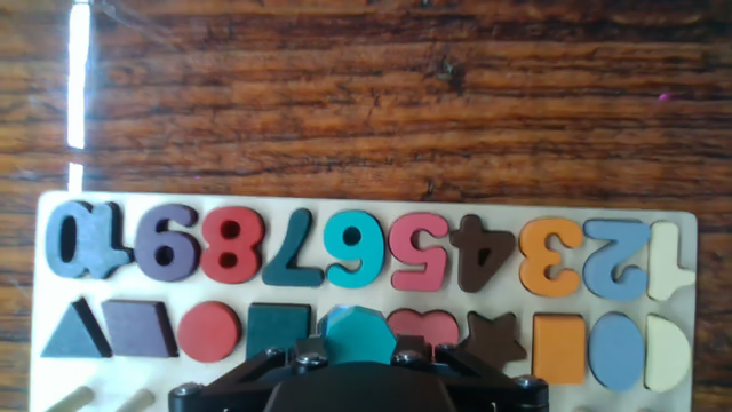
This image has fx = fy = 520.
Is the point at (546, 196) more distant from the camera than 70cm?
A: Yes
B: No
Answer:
B
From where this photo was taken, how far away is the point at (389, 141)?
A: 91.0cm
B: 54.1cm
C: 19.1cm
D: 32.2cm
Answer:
D
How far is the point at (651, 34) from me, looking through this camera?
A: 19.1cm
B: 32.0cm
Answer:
B
